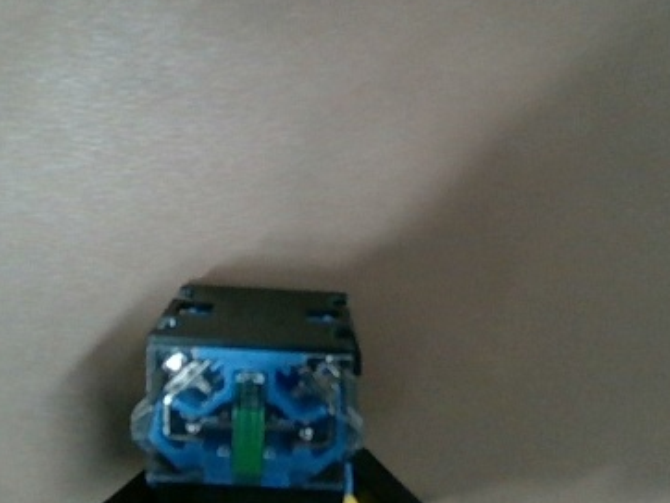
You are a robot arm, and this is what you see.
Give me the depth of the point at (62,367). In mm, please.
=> The distance between the lens and the point at (62,367) is 152mm.
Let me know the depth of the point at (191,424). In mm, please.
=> Measured from the camera, the point at (191,424) is 118mm away.
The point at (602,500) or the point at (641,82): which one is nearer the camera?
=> The nearer to the camera, of the point at (602,500) and the point at (641,82), is the point at (641,82).
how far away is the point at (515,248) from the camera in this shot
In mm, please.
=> In this image, the depth of the point at (515,248) is roughly 140mm.
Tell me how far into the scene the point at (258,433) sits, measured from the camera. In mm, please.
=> The point at (258,433) appears at a camera distance of 116mm.
